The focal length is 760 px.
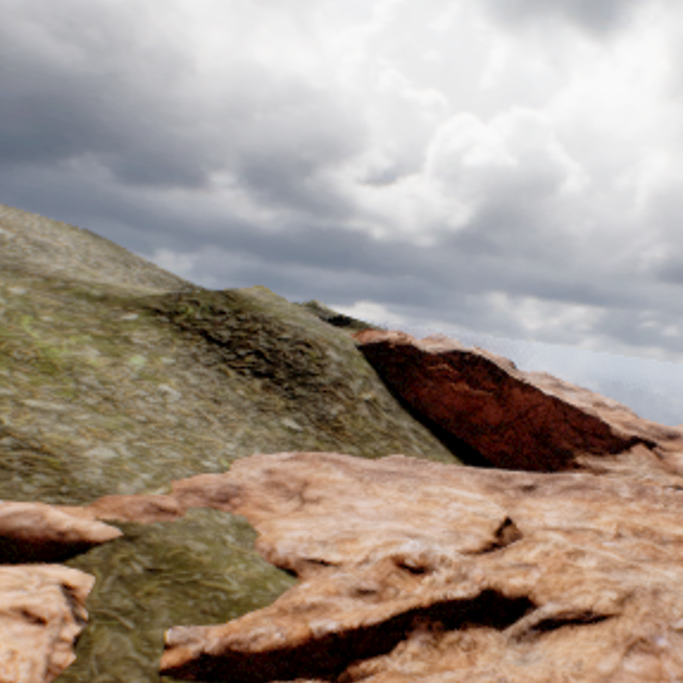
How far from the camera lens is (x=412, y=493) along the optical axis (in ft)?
131

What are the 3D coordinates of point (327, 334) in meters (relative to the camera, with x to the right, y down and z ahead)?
(-0.80, -0.23, 63.15)

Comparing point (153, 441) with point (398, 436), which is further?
point (398, 436)

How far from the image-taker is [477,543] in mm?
34301

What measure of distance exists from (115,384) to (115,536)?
16.9m

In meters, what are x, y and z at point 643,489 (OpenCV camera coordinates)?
(19.74, 9.68, 46.55)

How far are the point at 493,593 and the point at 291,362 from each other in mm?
30203

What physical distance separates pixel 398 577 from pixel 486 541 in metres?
7.82

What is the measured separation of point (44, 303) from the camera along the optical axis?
5574cm

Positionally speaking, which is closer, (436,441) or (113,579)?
(113,579)

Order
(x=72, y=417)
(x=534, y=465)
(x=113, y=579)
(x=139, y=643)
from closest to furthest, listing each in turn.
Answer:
(x=139, y=643), (x=113, y=579), (x=72, y=417), (x=534, y=465)

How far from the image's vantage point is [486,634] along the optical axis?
26.0m

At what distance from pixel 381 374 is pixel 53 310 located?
24.0m

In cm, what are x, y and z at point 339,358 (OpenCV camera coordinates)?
(13, 158, 5914)

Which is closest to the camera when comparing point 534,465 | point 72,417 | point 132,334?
point 72,417

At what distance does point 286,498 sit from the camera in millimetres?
37844

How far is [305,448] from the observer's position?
46951 mm

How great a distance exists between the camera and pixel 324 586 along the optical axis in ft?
93.2

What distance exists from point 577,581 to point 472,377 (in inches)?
1397

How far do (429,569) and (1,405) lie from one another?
2123 cm

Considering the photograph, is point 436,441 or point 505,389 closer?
point 436,441

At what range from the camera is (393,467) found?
44900 mm

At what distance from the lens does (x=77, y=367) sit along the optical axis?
150 feet
